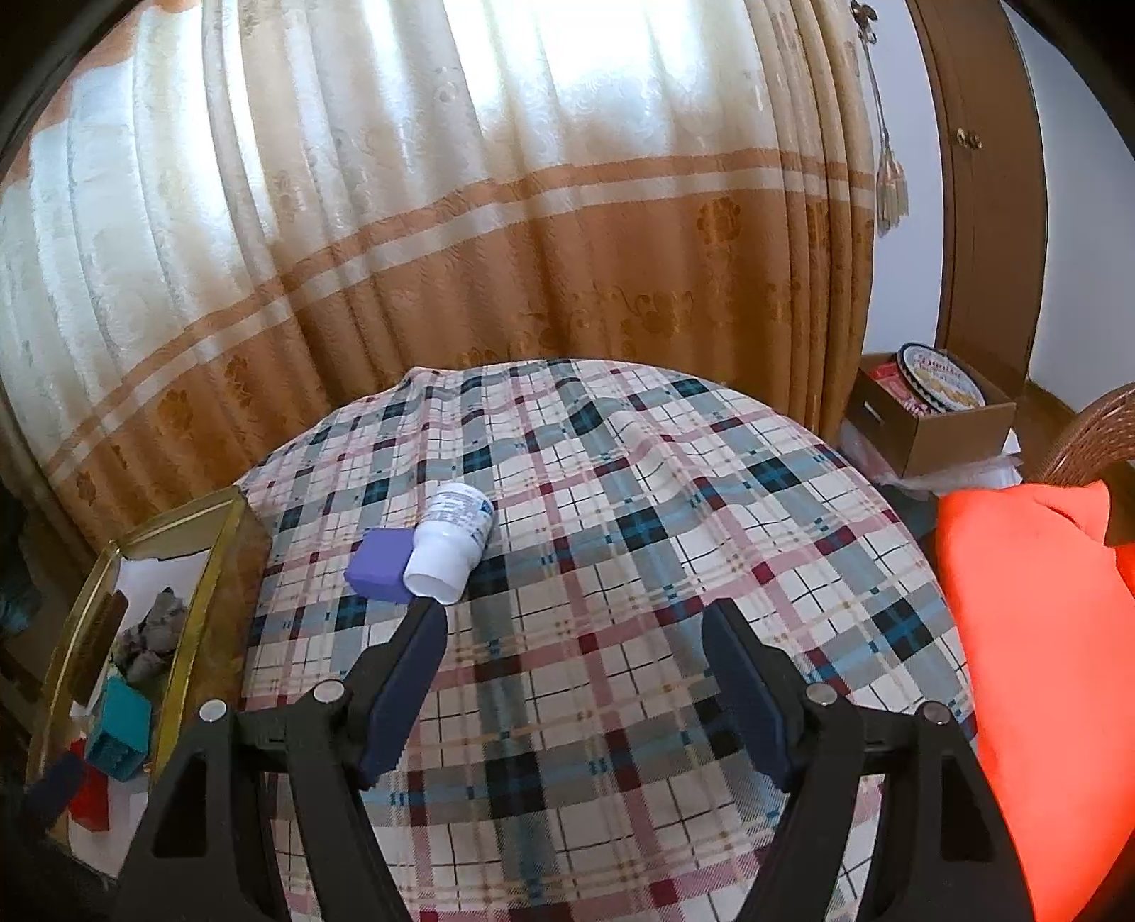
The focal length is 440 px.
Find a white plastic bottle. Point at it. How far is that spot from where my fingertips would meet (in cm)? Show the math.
Where the fingertips would meet: pixel (575, 609), depth: about 12.9 cm
White plastic bottle: pixel (451, 536), depth: about 19.8 cm
Ahead = object depth - fingertip depth = 19.8 - 12.9 = 6.9 cm
Right of the fingertips: about -5.7 cm
Down from the fingertips: about -1.4 cm
Straight-line distance = sqrt(ahead^2 + right^2 + down^2) = sqrt(6.9^2 + (-5.7)^2 + (-1.4)^2) = 9.1 cm
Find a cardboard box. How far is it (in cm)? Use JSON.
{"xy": [916, 446], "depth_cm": 61.1}
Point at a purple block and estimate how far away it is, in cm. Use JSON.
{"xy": [376, 568], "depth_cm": 20.7}
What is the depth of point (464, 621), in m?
0.20
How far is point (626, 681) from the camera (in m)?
0.16
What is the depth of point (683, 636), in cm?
16.5
